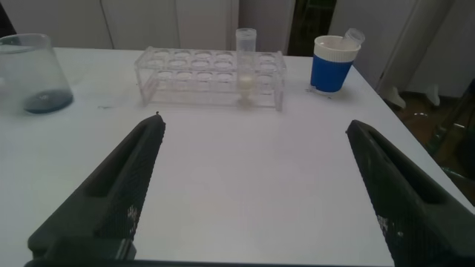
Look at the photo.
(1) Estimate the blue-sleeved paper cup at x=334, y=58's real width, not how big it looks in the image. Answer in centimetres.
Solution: Approximately 6.7 centimetres.
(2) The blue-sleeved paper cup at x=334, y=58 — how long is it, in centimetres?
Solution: Approximately 10.8 centimetres.
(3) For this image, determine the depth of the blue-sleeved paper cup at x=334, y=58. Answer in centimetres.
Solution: Approximately 40.5 centimetres.
